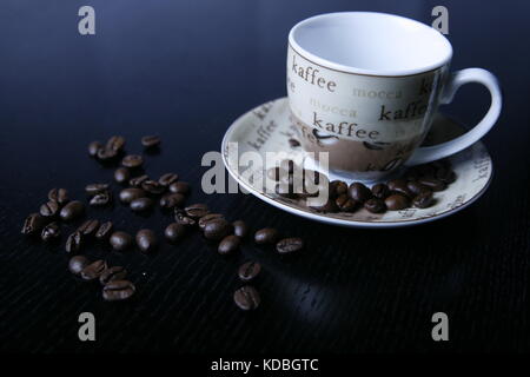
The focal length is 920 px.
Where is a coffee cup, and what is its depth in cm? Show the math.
Pixel: (375, 92)
Edge pixels: (287, 68), (495, 120)
Apparent size = √((495 - 287)² + (120 - 68)²) = 214 px
Physical size ≈ 9.5 cm
Depth = focal length · physical size / apparent size = 920 · 9.5 / 214 = 40.8 cm
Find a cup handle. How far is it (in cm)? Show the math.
Pixel: (472, 132)
Edge pixels: (424, 163), (491, 73)
Apparent size = √((491 - 424)² + (163 - 73)²) = 112 px
Physical size ≈ 5.1 cm
Depth = focal length · physical size / apparent size = 920 · 5.1 / 112 = 41.9 cm
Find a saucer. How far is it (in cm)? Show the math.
Pixel: (280, 131)
Edge pixels: (222, 147), (485, 190)
Apparent size = √((485 - 222)² + (190 - 147)²) = 266 px
Physical size ≈ 12.6 cm
Depth = focal length · physical size / apparent size = 920 · 12.6 / 266 = 43.6 cm
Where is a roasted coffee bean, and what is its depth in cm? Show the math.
Pixel: (118, 290)
Edge pixels: (103, 293), (134, 286)
Apparent size = √((134 - 103)² + (293 - 286)²) = 32 px
Physical size ≈ 1.3 cm
Depth = focal length · physical size / apparent size = 920 · 1.3 / 32 = 37.4 cm
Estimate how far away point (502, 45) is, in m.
0.564
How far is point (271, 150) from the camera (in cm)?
45.0
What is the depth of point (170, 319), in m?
0.360
